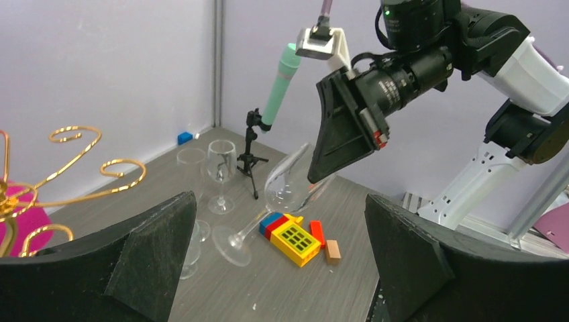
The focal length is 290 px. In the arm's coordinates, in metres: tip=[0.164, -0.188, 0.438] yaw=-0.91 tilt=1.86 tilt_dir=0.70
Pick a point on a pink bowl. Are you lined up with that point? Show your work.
Pink bowl: at (32, 219)
Spot straight below the gripper: below the image
Offset right in the image ≈ -0.310 m
Offset up in the image ≈ 0.162 m
Image right, in the arm's axes = (cos(yaw), sin(yaw)) = (cos(-0.91), sin(-0.91)) = (0.614, -0.790)
Image up, in the arm's axes = (-sin(yaw), cos(yaw)) = (0.790, 0.614)
Move = offset right × image right + offset up × image up = -0.310 × (0.614, -0.790) + 0.162 × (0.790, 0.614) = (-0.062, 0.344) m
Goal = tip + move = (0.164, -0.188) + (-0.062, 0.344) = (0.102, 0.156) m
Length of the move = √((-0.062)² + 0.344²) = 0.350 m
Lined up (within 0.02 m)? 0.350 ≥ 0.02, so no
